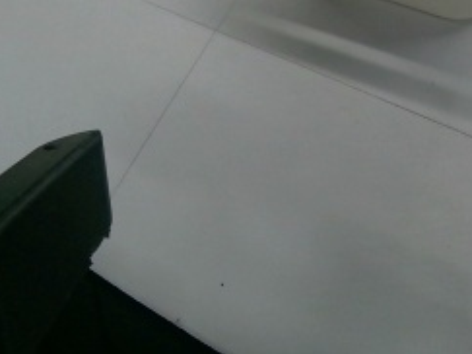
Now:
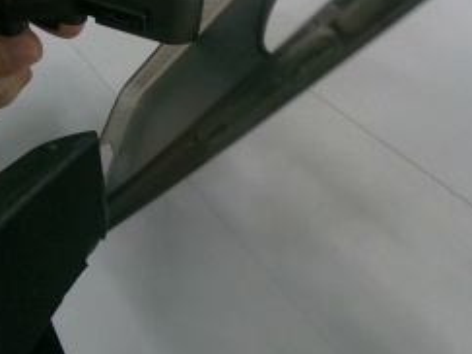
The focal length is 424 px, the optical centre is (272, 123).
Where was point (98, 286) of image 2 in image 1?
out of view
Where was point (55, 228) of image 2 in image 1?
on the gripper
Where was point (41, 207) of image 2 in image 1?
on the gripper
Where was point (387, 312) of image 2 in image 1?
out of view
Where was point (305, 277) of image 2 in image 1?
out of view
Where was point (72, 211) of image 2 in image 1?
on the gripper
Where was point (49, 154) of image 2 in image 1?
on the gripper
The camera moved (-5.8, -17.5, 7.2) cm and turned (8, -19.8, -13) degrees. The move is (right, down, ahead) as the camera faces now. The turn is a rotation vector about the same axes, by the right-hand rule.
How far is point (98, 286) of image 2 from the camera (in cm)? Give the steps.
Same point in image 1: out of view, so can't triangulate
Depth by eye ≈ 24.1 cm
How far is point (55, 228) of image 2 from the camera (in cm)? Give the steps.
Same point in image 1: it moves with the camera, so can't triangulate
Depth by eye ≈ 7.1 cm
